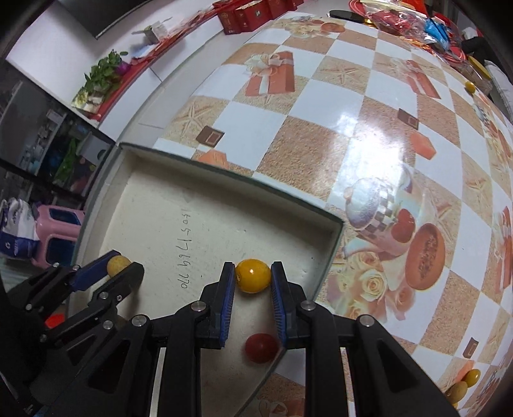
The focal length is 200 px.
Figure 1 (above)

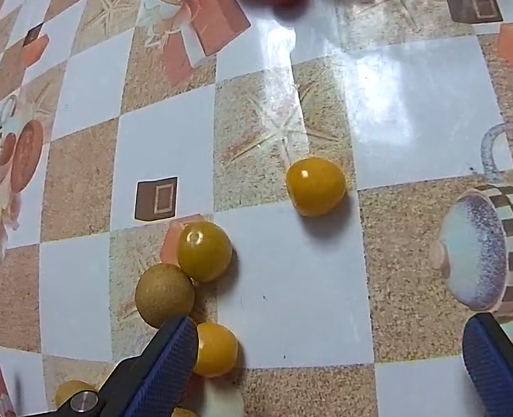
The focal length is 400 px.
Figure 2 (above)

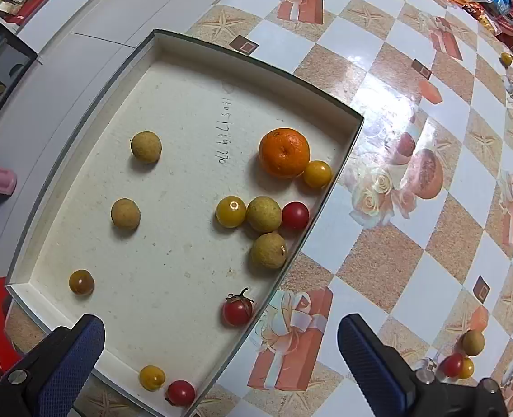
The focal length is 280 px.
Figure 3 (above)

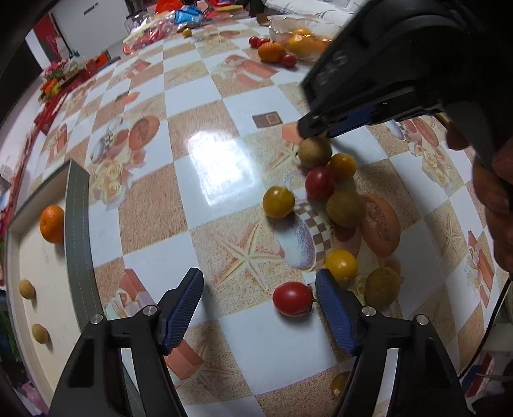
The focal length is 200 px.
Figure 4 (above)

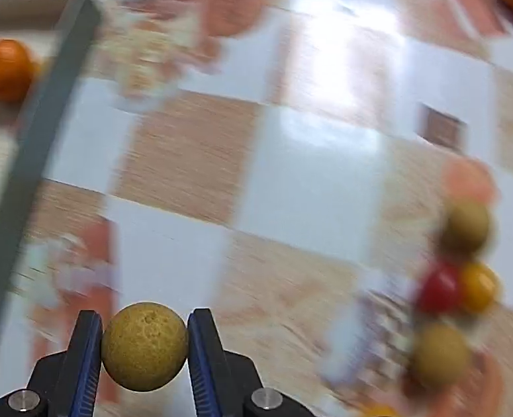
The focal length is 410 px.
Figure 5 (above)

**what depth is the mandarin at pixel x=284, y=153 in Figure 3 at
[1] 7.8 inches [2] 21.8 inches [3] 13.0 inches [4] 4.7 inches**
1

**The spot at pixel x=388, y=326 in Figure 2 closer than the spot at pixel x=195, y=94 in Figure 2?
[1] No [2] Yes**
2

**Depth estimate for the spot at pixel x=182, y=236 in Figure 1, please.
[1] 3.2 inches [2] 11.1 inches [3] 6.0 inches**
3

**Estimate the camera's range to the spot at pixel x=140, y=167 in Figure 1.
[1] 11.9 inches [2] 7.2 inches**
2

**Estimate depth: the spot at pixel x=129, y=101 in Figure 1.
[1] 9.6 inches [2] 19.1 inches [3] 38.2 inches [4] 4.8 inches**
3

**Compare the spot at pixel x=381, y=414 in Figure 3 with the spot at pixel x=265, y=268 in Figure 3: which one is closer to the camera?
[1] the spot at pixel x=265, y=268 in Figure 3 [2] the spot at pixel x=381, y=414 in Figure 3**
2

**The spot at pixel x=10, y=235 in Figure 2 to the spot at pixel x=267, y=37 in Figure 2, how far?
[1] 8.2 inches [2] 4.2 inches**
1

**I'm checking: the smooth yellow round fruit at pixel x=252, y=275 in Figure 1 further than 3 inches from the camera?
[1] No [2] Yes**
2

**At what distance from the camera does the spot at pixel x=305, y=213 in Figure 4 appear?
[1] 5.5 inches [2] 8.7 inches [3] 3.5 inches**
1

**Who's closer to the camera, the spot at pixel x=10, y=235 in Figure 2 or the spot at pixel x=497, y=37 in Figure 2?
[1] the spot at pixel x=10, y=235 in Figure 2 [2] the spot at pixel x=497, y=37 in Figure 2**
2

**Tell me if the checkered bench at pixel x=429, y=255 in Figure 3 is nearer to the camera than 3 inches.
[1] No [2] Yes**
1

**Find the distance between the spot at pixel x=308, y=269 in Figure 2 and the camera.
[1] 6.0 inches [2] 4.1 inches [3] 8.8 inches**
1

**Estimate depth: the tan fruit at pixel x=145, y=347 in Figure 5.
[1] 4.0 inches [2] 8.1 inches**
1

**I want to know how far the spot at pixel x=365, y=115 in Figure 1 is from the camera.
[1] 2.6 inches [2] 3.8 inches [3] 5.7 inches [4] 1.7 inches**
3

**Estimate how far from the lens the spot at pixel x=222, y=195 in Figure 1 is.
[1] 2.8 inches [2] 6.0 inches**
2

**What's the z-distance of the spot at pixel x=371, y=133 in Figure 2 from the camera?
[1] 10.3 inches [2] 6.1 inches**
2

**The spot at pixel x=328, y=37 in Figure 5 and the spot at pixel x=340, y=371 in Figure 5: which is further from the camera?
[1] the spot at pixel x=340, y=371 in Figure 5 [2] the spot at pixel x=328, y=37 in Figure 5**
2

